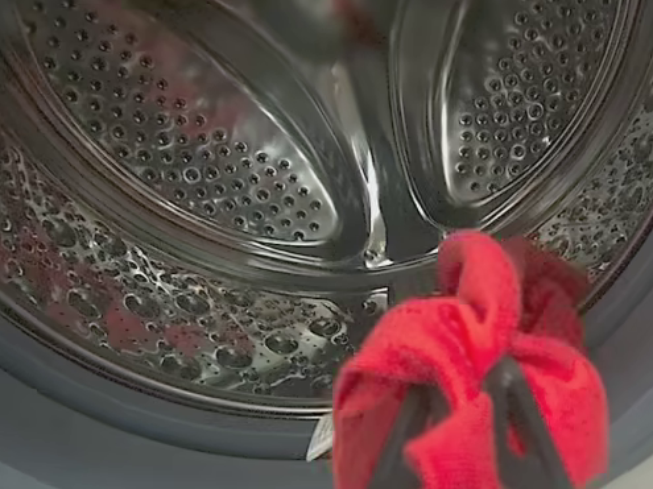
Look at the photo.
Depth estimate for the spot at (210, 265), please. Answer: 0.591 meters
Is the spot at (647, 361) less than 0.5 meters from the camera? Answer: yes
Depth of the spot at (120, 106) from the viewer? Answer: 0.561 meters
